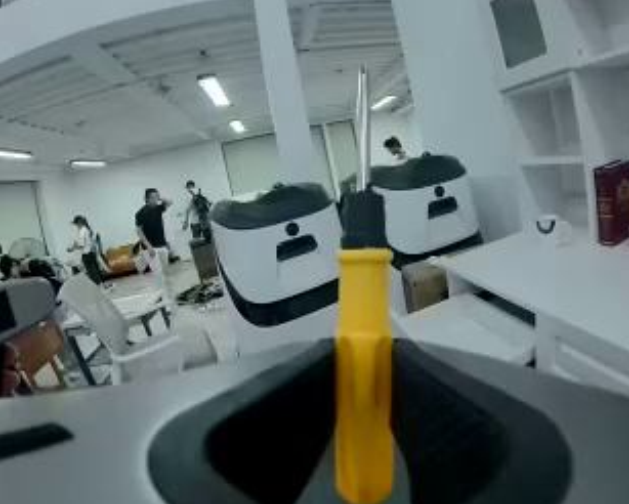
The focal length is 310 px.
[INFO] screwdriver position in the image: <365, 361>
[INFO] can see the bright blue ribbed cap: false
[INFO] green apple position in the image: green apple not visible
